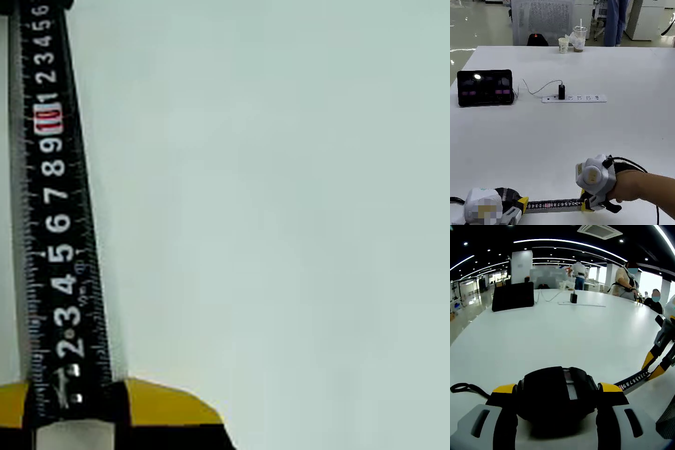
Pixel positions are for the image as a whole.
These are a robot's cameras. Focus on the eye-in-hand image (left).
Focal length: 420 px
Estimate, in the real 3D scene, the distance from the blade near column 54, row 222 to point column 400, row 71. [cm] 20.8
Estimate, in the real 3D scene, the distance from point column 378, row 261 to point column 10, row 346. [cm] 15.1
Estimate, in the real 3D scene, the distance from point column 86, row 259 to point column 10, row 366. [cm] 4.8
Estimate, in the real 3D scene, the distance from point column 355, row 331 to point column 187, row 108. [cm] 11.5
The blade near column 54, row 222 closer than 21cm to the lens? yes
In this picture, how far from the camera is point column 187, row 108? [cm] 17.1
